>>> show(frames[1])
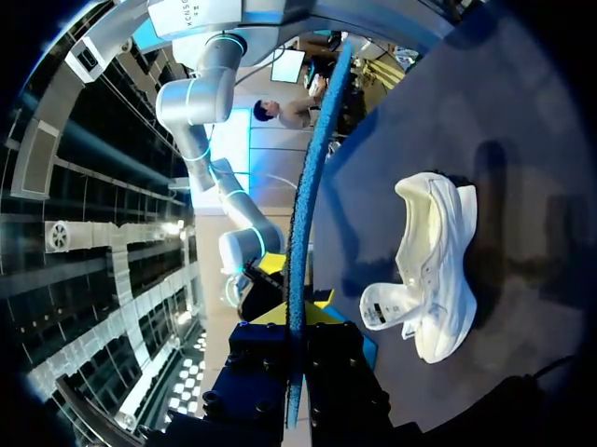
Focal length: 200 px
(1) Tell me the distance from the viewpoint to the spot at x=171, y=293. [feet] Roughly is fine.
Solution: 17ft
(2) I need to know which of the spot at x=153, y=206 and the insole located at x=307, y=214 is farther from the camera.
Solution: The spot at x=153, y=206
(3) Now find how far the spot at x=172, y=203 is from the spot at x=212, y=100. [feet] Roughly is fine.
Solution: 23ft
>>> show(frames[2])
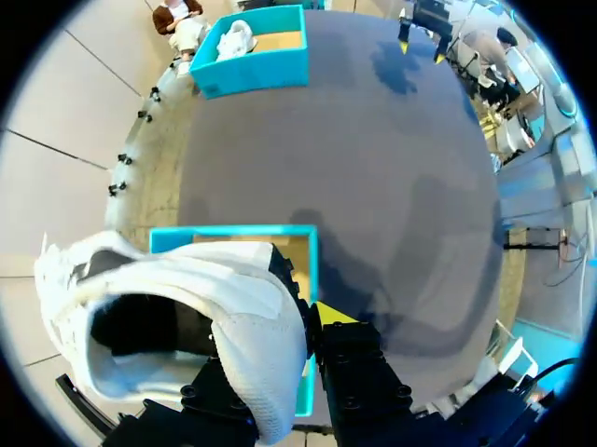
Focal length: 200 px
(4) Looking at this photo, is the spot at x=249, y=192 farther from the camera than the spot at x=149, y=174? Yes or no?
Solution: No
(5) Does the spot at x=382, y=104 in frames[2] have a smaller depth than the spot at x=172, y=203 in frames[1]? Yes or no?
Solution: Yes
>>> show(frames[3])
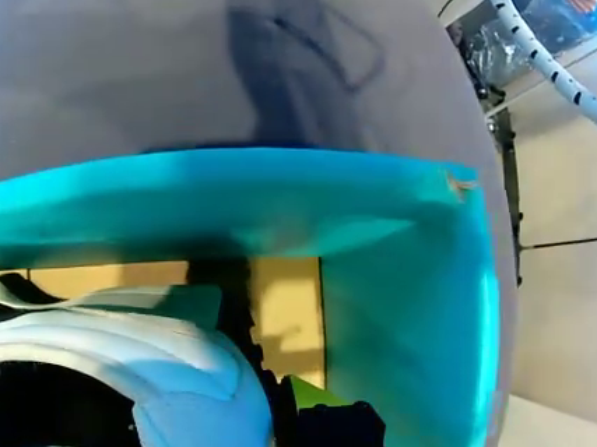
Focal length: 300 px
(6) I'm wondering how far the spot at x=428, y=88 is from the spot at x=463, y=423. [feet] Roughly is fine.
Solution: 1ft
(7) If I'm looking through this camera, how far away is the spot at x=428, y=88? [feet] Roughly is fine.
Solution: 1ft
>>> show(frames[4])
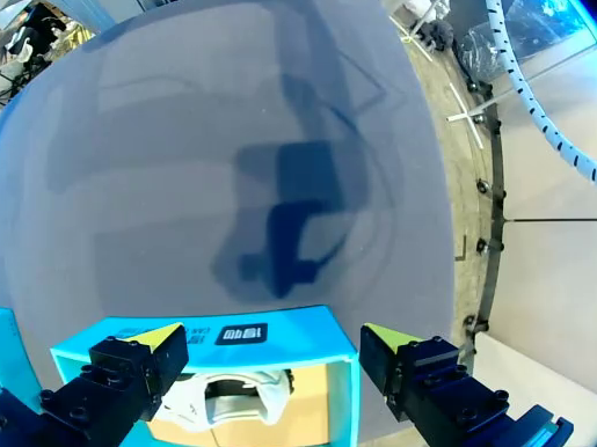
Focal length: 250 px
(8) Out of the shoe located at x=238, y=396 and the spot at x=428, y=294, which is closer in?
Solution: The shoe located at x=238, y=396
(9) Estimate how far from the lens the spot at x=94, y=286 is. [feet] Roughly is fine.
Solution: 1ft
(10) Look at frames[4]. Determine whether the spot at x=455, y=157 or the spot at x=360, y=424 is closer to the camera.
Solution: The spot at x=360, y=424
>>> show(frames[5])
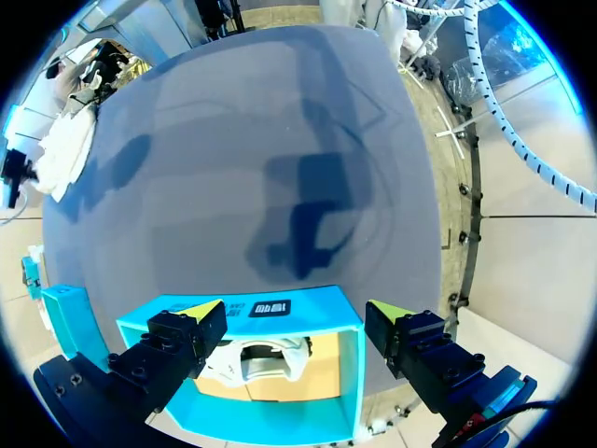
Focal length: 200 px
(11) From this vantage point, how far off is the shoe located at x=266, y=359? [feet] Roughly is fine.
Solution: 1ft
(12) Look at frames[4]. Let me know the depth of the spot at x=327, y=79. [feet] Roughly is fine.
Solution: 1ft
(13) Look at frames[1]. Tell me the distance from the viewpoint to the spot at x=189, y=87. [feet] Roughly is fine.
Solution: 1ft
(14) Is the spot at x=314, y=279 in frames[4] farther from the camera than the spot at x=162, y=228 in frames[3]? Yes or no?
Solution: Yes
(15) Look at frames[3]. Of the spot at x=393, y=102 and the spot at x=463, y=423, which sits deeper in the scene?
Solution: The spot at x=393, y=102
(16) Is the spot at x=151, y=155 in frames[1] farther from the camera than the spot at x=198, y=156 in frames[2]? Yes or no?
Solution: Yes
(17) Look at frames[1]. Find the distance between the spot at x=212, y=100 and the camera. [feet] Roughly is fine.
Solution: 1ft
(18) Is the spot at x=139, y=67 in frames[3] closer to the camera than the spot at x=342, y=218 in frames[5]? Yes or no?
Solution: Yes
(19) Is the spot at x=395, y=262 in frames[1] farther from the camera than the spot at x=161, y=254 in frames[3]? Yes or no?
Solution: Yes
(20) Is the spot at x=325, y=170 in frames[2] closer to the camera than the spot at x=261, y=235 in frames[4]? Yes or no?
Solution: No
